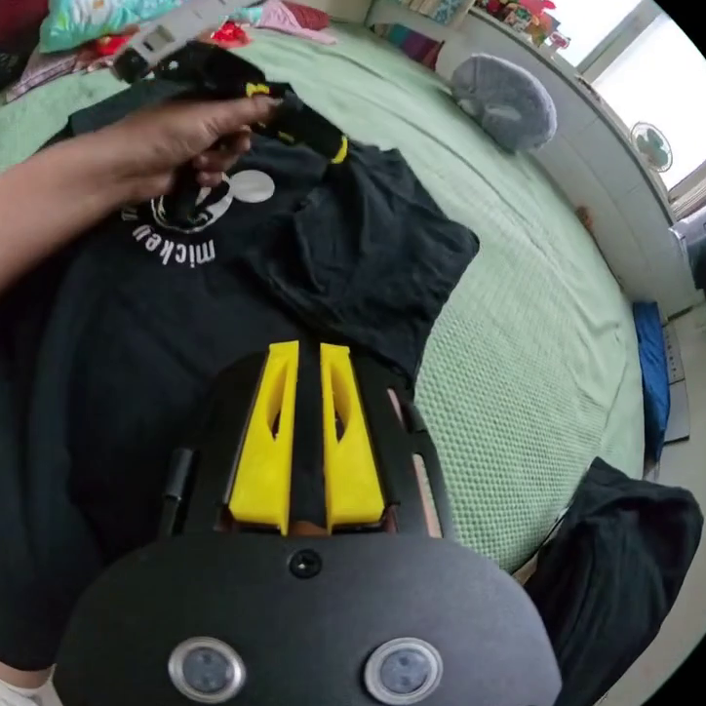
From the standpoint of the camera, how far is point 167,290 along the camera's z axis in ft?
0.56

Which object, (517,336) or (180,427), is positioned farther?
(517,336)

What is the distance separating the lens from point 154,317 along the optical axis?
0.524 feet

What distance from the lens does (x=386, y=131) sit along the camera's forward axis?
14.89 inches

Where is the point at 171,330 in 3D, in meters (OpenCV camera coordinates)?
(-0.127, -0.017, 0.162)

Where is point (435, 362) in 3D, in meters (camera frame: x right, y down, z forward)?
(0.076, 0.008, 0.245)

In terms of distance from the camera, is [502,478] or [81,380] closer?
[81,380]

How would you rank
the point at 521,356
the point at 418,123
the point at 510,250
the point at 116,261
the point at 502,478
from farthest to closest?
the point at 418,123 > the point at 510,250 > the point at 521,356 > the point at 502,478 > the point at 116,261

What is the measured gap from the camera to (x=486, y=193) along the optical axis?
1.484 ft

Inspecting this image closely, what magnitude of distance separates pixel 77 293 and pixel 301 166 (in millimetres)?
258

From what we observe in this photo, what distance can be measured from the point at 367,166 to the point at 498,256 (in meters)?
0.23

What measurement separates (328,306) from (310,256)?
0.05 meters

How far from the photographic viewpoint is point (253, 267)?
202 millimetres

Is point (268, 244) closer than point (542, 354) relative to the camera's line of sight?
Yes

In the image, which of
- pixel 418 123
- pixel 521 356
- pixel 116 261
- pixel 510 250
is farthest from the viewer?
pixel 418 123

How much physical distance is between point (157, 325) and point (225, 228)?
0.11 metres

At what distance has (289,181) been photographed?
0.810ft

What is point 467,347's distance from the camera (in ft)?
0.88

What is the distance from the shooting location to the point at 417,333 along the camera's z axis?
0.755 feet

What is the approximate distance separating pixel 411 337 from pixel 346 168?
21.9 cm

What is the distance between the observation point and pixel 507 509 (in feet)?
0.75

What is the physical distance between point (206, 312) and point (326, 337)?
0.305 ft

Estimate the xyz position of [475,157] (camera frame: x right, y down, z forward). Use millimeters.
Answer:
(317, -475, 541)
